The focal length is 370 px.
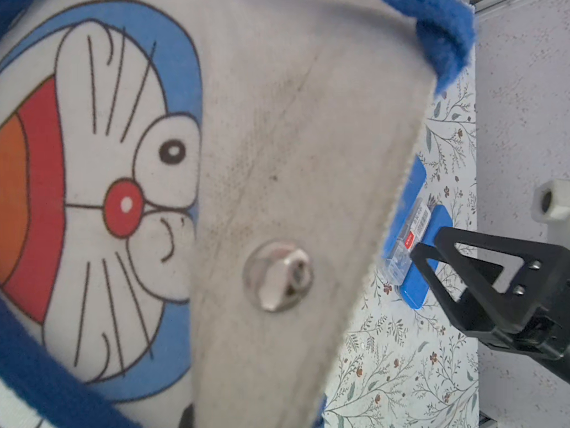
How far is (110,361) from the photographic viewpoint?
112 millimetres

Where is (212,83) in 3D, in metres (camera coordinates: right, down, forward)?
(-0.024, -0.039, 0.117)

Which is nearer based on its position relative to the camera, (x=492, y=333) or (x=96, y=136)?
(x=96, y=136)

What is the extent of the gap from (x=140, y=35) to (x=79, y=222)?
0.066 metres

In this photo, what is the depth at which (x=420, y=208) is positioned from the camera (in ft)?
1.908

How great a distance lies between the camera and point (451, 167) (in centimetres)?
63.2

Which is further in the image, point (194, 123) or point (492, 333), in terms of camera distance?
point (492, 333)

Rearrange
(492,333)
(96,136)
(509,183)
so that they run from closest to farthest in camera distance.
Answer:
(96,136)
(492,333)
(509,183)

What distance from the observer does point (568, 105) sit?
0.697m

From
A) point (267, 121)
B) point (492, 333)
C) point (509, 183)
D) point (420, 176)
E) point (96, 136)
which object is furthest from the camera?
point (509, 183)

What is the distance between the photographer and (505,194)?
2.497ft

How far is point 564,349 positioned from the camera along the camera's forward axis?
28.3 cm

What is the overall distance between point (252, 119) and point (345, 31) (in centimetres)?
3.3

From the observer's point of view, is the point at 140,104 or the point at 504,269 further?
the point at 504,269

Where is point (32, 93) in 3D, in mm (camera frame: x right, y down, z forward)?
(-95, -43, 125)

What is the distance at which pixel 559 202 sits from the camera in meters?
0.352

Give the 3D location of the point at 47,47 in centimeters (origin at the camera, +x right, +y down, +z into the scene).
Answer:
(-9.0, -5.9, 12.7)

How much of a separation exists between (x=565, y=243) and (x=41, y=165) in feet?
1.273

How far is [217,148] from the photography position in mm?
109

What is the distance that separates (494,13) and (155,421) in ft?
2.903

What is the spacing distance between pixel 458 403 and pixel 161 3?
0.722m

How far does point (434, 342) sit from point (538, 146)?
1.243 feet

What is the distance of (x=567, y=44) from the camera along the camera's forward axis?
696 mm
